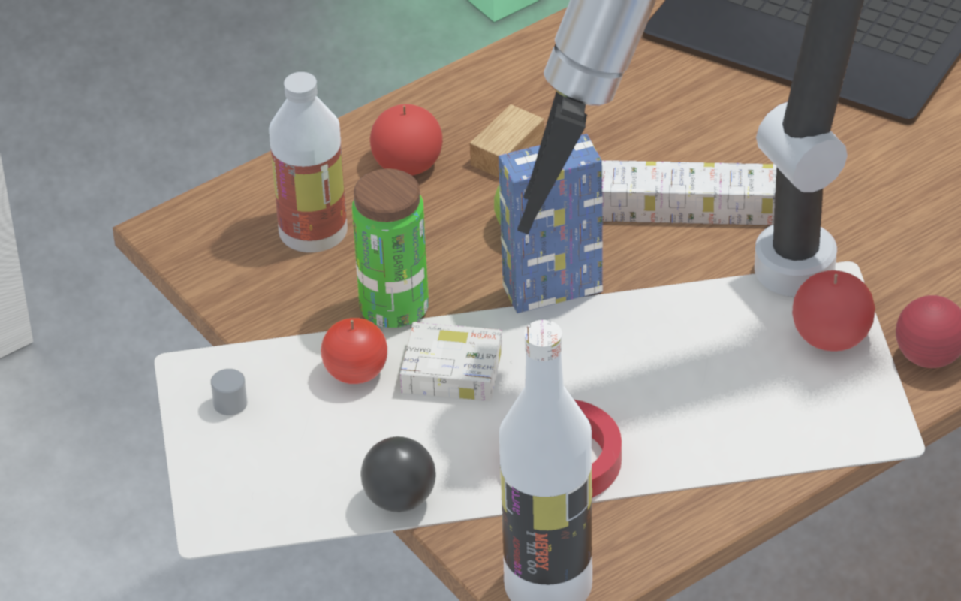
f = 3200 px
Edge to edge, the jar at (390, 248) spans 0.2 ft.
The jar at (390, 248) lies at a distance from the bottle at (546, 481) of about 1.2 ft.
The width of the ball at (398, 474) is 0.2 ft.
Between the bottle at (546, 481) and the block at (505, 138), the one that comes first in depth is the bottle.
